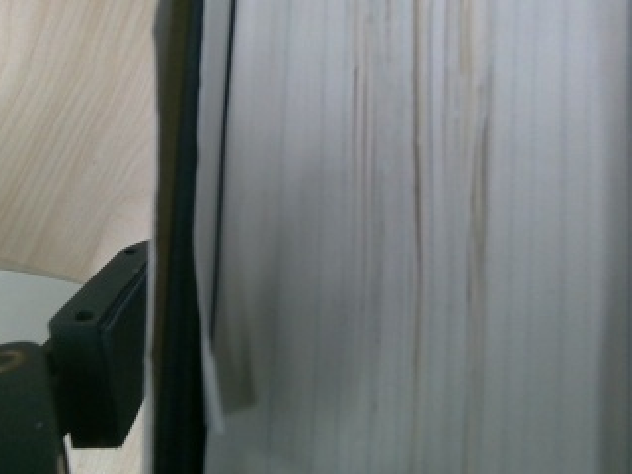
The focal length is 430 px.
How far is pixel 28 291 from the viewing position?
0.226 meters

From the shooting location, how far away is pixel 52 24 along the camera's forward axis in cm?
24.7

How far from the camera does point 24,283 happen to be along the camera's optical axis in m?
0.226

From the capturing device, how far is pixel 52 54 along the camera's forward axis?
0.803 ft

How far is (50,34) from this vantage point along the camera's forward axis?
0.246 meters

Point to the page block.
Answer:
(453, 237)

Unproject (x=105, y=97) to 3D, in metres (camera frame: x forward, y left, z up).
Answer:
(0.245, 0.126, 0.083)

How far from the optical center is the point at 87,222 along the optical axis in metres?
0.235

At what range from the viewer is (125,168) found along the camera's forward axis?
24.1 cm

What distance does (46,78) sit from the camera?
0.796ft

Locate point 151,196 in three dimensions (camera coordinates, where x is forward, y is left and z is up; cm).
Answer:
(24.0, 9.6, 2.3)

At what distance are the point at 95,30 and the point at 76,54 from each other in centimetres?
1.9
